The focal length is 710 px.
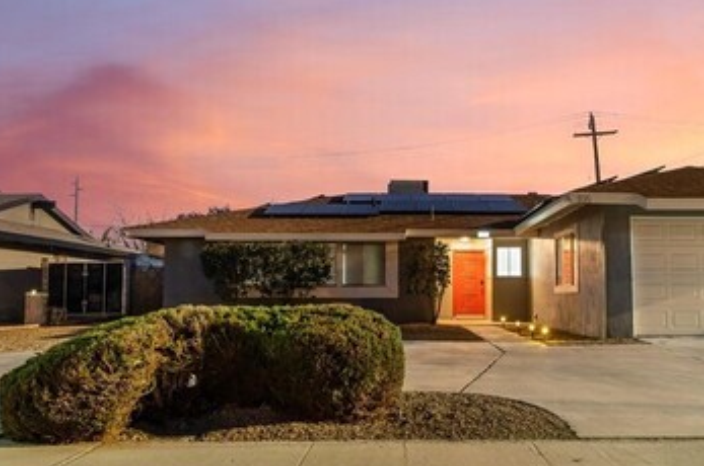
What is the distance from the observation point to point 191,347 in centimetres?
725

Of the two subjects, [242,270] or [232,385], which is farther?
[242,270]

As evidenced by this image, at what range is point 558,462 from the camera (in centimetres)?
539

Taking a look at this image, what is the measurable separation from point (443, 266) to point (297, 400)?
1315 centimetres

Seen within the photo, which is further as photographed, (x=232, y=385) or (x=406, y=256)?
(x=406, y=256)

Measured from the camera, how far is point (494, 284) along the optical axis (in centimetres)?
2113

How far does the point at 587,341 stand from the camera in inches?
555

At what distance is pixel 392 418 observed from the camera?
6931mm

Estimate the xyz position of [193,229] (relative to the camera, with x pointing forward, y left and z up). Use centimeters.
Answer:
(1936, 417, 7)

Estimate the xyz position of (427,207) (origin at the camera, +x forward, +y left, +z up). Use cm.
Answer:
(2257, -243, 80)

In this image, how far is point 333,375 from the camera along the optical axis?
667cm

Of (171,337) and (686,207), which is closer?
(171,337)

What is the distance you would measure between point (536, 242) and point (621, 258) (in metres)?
6.20

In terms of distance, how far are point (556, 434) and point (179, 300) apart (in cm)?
1480

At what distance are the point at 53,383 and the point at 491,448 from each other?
381 cm

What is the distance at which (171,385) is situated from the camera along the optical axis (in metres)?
7.18

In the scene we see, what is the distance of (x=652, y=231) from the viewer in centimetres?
1440

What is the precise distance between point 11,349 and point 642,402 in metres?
12.5

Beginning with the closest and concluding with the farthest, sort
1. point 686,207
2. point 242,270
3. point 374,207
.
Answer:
point 686,207 < point 242,270 < point 374,207

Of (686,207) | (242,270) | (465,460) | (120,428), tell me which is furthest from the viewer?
(242,270)

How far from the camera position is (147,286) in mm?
24511

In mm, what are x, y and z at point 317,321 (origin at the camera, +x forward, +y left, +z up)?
(7156, 334, -890)

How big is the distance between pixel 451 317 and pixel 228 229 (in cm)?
701
